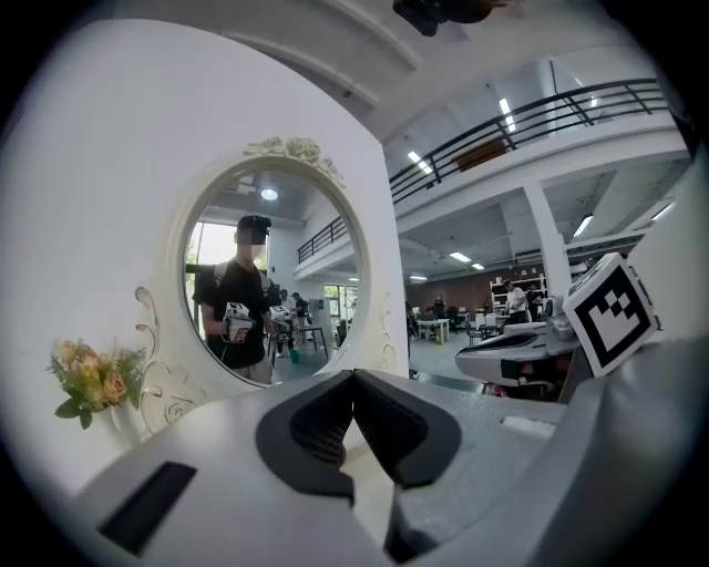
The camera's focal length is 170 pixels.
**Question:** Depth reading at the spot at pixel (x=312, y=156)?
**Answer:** That's 0.41 meters.

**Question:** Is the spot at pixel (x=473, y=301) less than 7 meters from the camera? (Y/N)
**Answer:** Y.

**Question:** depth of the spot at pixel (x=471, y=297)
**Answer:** Around 4.99 meters.

